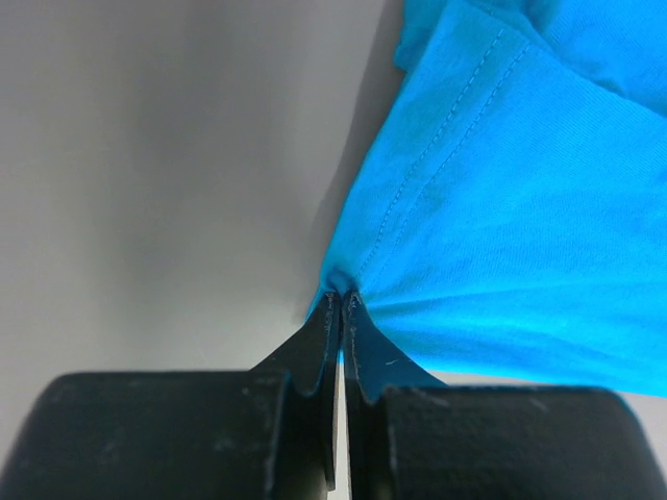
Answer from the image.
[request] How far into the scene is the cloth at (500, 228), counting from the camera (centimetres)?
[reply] 13.8 centimetres.
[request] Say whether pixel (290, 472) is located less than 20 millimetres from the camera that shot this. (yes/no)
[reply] No.
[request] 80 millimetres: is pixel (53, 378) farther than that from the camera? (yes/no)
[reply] Yes.
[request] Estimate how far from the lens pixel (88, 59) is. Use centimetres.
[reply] 10.8 centimetres.
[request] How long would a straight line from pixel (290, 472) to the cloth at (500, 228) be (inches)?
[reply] 4.5 inches.
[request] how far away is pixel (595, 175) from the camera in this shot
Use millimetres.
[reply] 133 millimetres.
